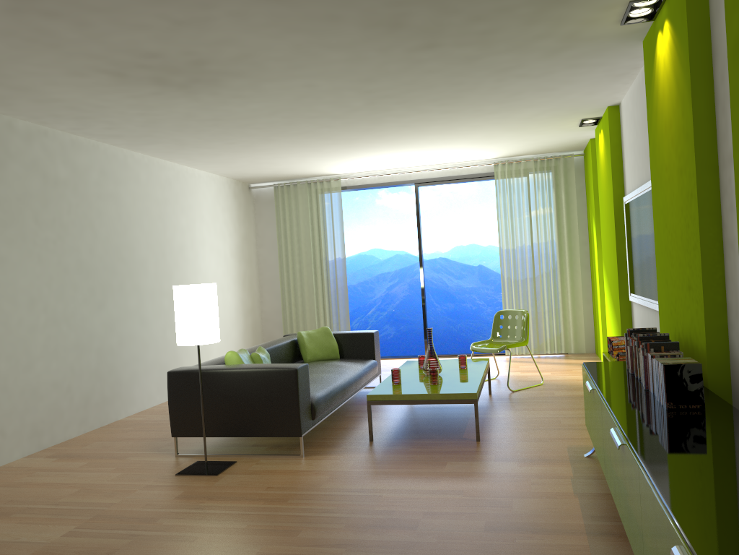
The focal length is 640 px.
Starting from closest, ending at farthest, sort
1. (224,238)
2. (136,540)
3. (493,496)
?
(136,540)
(493,496)
(224,238)

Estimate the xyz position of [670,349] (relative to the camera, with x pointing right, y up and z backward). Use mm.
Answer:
(1493, -356, -3171)

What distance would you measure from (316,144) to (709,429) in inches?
204

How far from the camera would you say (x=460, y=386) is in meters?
4.84

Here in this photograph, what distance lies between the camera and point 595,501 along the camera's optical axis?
130 inches

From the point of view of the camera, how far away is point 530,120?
630cm

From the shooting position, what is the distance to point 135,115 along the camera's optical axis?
5.20 meters

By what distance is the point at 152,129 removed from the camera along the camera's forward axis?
5700 mm

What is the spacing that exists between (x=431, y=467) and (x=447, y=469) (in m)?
0.12

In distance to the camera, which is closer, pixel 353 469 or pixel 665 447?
pixel 665 447

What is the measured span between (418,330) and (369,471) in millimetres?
11115

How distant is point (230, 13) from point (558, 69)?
2.51 meters

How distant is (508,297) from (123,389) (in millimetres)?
4871

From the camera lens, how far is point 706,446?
87.0 inches

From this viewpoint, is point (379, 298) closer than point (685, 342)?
No

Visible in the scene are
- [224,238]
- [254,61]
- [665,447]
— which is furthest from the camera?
[224,238]

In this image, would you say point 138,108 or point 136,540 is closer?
point 136,540

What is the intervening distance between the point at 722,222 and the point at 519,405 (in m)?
2.90

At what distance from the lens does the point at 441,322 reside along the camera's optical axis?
1502 cm

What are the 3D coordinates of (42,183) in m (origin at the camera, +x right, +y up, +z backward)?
(-2.70, 0.78, -5.29)

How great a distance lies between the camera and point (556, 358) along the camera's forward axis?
26.8ft

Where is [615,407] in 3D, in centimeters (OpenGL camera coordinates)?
(110, -58, -286)

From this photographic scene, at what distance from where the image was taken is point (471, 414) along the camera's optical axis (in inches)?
212
